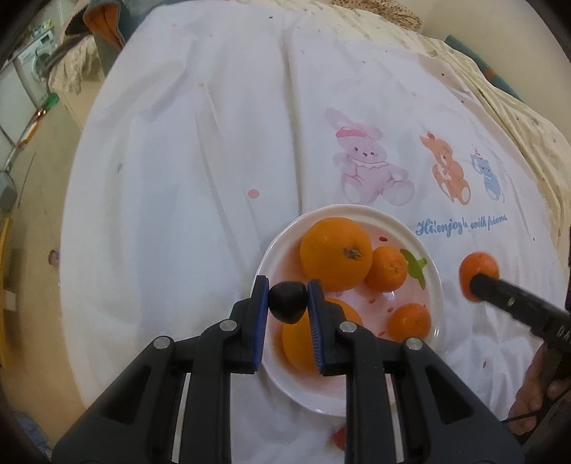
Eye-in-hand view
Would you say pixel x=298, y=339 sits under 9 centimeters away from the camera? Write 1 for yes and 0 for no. 0
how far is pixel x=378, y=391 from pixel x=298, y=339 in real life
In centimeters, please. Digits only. 9.6
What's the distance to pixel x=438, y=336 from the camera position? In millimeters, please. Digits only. 184
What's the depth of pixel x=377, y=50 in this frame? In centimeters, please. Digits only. 43.6
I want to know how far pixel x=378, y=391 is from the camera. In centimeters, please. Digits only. 4.6
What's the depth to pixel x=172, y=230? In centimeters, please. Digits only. 17.0
